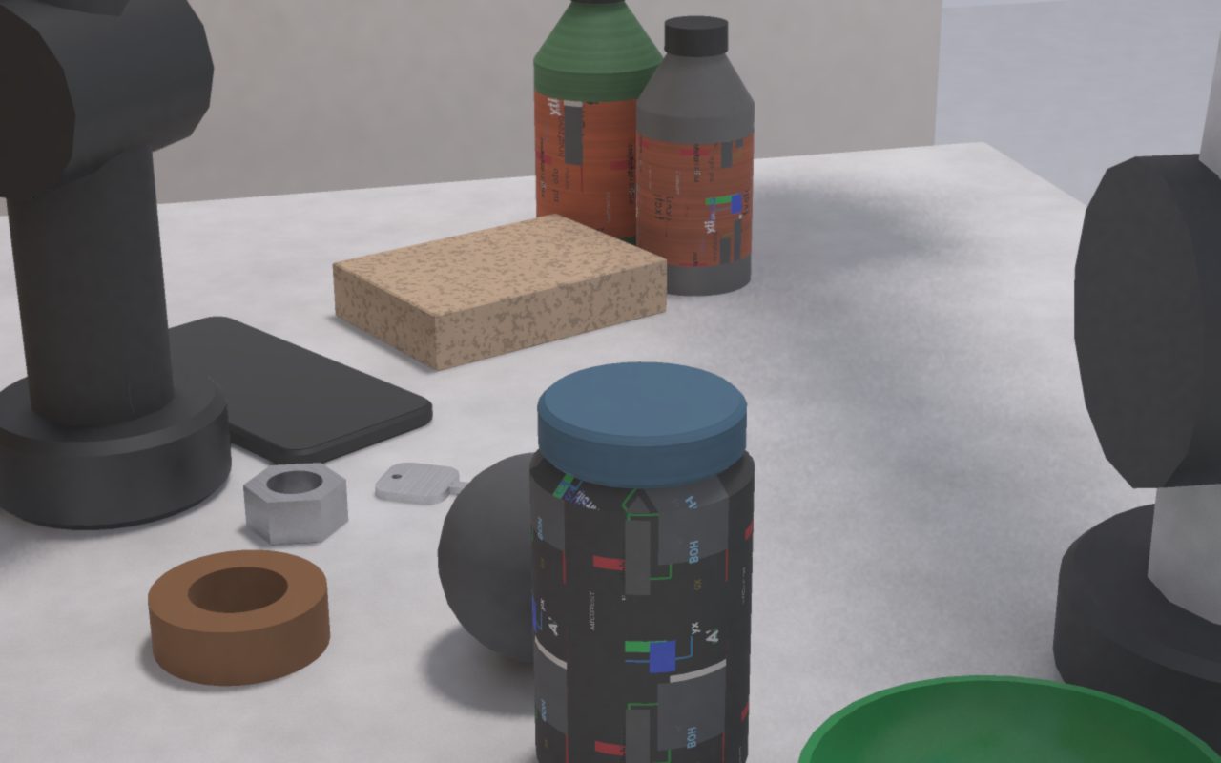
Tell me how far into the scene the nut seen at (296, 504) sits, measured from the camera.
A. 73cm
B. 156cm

A

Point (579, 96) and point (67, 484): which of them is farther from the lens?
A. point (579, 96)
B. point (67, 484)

A

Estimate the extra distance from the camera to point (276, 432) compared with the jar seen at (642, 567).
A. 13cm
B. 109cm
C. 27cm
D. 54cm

C

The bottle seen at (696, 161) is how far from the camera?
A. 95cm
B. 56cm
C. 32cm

A

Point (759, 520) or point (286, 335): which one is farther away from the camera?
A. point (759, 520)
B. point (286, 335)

B

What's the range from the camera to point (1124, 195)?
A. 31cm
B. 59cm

B

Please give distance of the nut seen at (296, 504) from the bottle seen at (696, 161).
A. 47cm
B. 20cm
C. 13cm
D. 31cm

D

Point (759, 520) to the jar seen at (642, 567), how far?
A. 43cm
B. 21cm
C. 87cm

B

